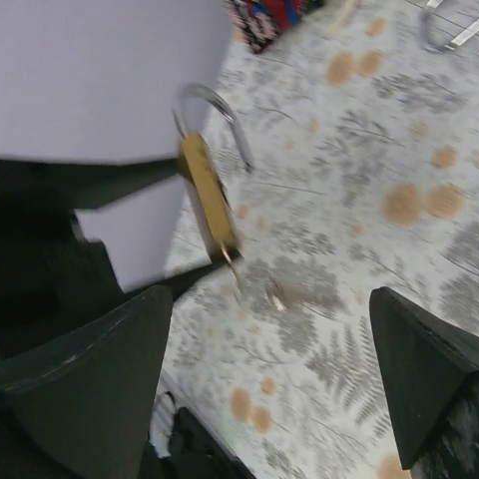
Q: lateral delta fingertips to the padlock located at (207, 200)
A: Left 2.8 cm
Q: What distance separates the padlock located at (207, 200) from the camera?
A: About 18.8 cm
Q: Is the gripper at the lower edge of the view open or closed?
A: The gripper is open.
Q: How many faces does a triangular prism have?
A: Five faces.
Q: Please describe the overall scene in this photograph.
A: A brass-coloured padlock with an open silver shackle and a key in it is held by dark jaws above a pale surface with a grey leaf and orange floral pattern. Black gripper parts extend into the view from the left and the lower right. A colourful patterned item and a metal object are partly visible along the top edge.
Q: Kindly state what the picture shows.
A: The picture shows a brass-coloured padlock held by dark jaws over a pale, floral-patterned surface.
